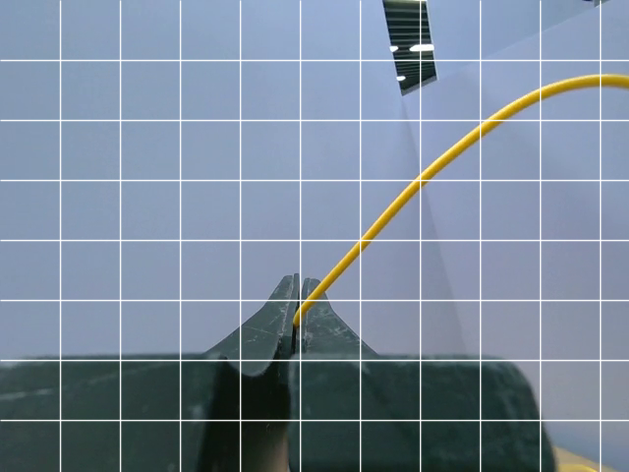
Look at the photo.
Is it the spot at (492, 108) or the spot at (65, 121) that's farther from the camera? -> Farther: the spot at (492, 108)
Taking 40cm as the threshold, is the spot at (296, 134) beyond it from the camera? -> Yes
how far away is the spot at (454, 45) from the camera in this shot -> Approximately 117.2cm.
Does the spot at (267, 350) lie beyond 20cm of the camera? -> No
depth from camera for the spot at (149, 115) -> 59.7cm.
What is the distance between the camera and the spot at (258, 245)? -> Looks like 69.2cm.
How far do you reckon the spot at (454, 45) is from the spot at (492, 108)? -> roughly 42.4cm
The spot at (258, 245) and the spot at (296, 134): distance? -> It's about 23.6cm.
